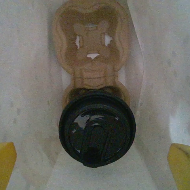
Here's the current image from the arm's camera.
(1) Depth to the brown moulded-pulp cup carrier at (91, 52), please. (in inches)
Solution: 9.8 inches
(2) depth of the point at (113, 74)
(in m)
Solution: 0.242 metres
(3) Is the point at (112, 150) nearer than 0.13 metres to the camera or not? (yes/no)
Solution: no
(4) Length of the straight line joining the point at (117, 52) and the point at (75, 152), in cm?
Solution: 15.3 centimetres
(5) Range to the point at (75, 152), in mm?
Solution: 171 millimetres
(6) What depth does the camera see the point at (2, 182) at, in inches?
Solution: 3.2 inches
